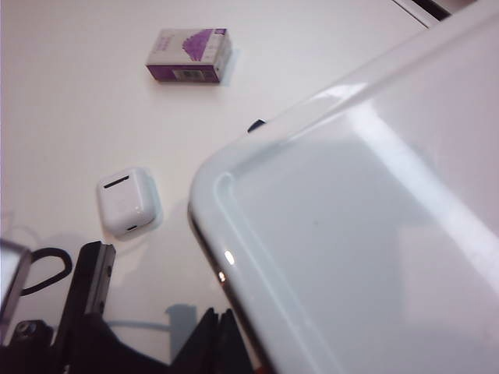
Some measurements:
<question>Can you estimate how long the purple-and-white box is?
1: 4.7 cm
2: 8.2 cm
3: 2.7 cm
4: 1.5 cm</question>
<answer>2</answer>
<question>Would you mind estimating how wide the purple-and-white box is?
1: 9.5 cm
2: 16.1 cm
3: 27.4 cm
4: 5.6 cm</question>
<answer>4</answer>
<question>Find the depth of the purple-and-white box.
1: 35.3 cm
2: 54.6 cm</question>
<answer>1</answer>
